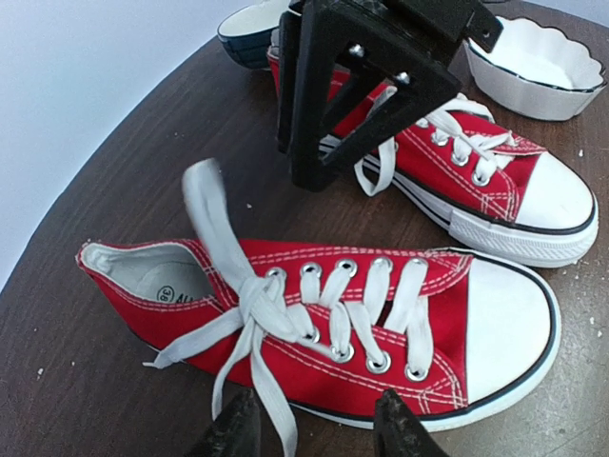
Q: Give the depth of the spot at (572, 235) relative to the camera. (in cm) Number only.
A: 12.7
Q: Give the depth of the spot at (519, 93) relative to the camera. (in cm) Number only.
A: 20.1
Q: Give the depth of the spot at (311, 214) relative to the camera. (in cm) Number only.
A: 21.8
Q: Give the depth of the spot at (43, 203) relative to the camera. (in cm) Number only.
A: 32.0
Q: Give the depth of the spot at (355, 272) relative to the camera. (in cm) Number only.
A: 13.9
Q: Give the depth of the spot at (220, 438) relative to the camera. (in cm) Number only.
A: 6.4
